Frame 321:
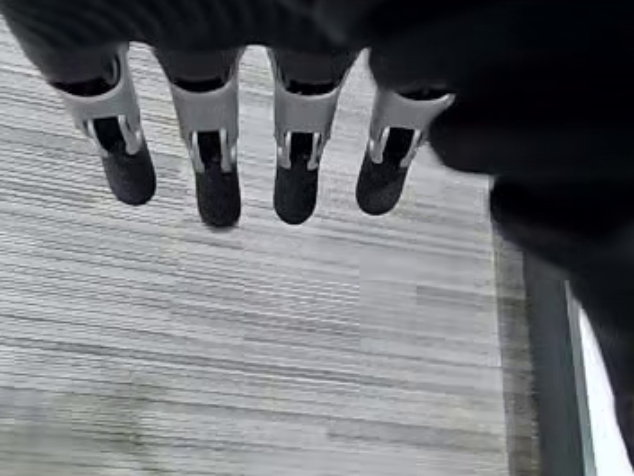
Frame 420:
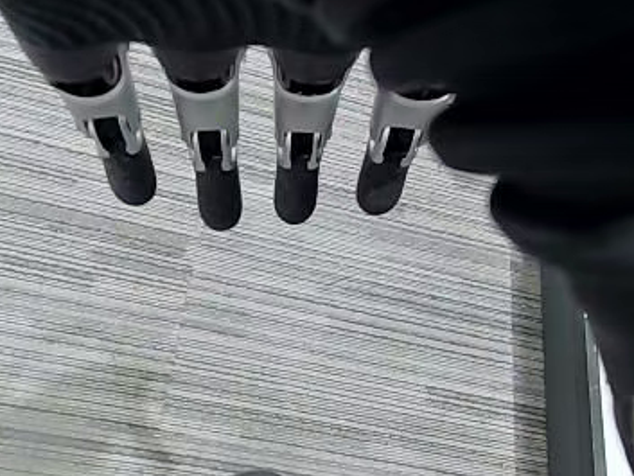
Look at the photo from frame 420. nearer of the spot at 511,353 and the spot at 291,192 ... spot at 291,192
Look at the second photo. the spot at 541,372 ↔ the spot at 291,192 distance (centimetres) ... 55.8
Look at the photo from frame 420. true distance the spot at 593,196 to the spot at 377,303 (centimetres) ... 55.6
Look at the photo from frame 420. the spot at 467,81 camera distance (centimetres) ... 6.9
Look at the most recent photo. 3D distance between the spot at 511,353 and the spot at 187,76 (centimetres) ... 60.1
